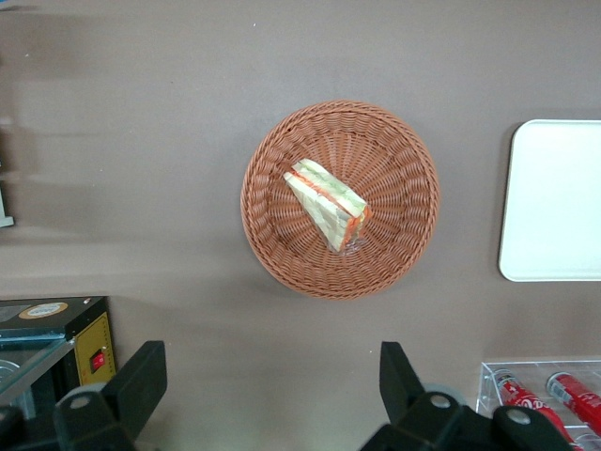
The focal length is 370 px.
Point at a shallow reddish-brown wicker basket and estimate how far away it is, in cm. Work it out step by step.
Position in the image: (272, 254)
Opposite edges: (325, 298), (353, 102)
Apparent size = √((353 − 325)² + (298 − 102)²) = 198 px
Actual size ≈ 28.9 cm
Distance from the camera = focal length × actual size / apparent size = 370 × 28.9 / 198 = 54.0 cm
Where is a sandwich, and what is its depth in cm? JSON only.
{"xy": [325, 202], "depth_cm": 48.3}
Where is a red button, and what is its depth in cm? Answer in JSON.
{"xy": [98, 361], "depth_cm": 56.5}
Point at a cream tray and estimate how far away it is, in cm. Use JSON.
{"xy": [553, 202], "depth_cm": 59.9}
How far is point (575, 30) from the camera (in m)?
0.551
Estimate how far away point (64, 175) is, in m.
0.569
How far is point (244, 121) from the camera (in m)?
0.561
